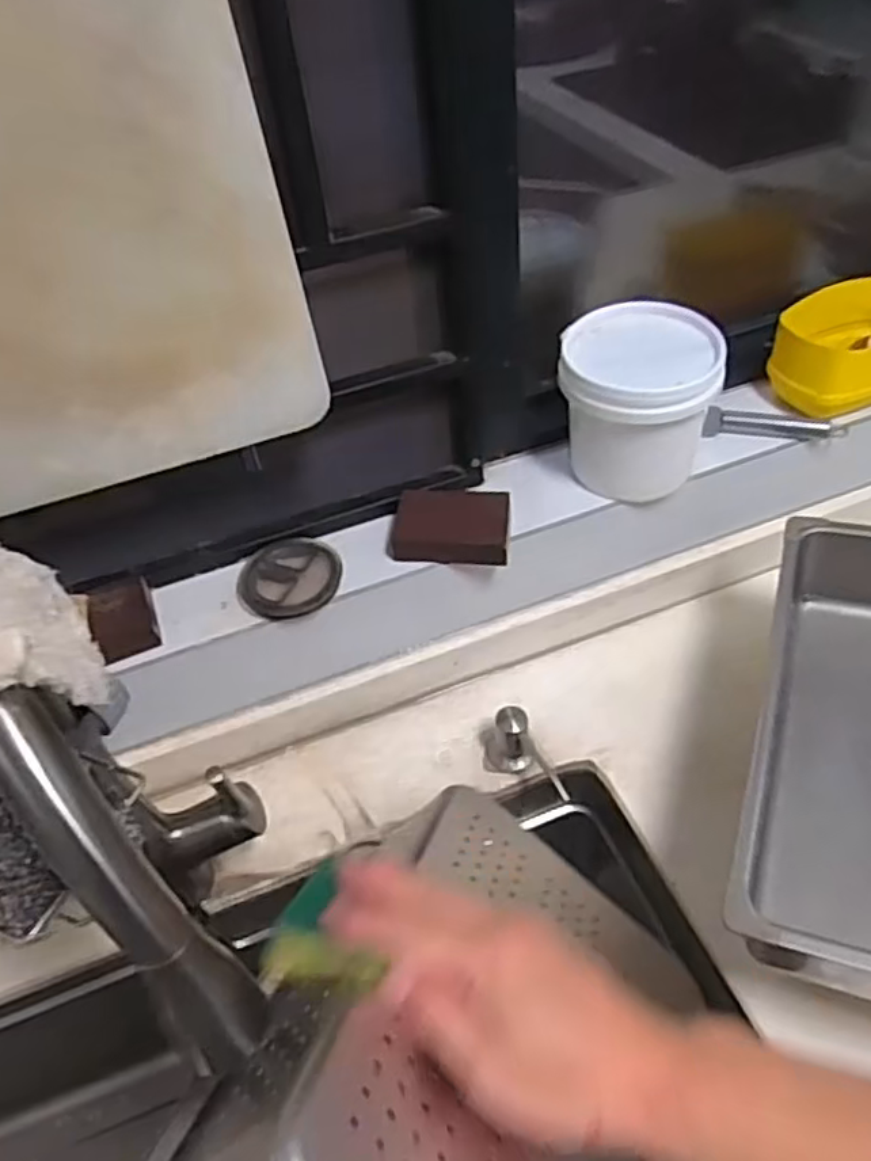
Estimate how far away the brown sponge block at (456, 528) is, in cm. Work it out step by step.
Edges: (391, 525), (509, 531)
Real size across the view ≈ 9.8 cm
Size in the image = √((509 - 391)² + (531 - 525)²) = 118 px
Focal length ≈ 820 px
Distance = focal length × real size / size in the image = 820 × 9.8 / 118 = 68.1 cm
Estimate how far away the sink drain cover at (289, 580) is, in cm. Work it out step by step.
Edges: (237, 579), (341, 579)
Real size across the view ≈ 8.5 cm
Size in the image = 341 - 237 = 104 px
Distance = focal length × real size / size in the image = 820 × 8.5 / 104 = 67.0 cm
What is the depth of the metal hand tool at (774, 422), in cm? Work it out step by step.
Edges: (704, 422), (846, 428)
Real size across the view ≈ 12.9 cm
Size in the image = √((846 - 704)² + (428 - 422)²) = 142 px
Distance = focal length × real size / size in the image = 820 × 12.9 / 142 = 74.5 cm
